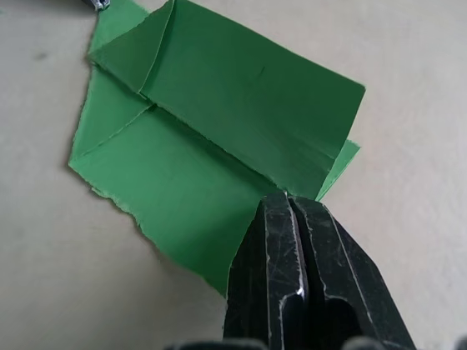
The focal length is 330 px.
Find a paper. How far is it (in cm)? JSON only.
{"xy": [204, 120], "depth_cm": 12.1}
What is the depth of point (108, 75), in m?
0.133
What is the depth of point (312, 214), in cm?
7.8
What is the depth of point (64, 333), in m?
0.091
